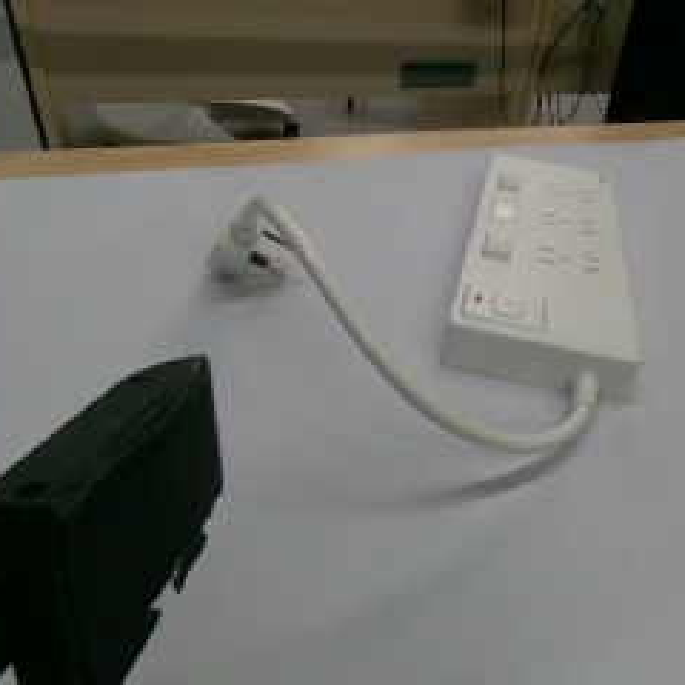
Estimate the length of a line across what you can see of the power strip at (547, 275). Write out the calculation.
Real size ≈ 8.2 cm
Opposite edges: (466, 258), (628, 292)
Size in pixels = √((628 - 466)² + (292 - 258)²) = 166 px
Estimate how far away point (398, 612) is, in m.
0.185
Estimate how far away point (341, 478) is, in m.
0.222
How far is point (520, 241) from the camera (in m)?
0.333
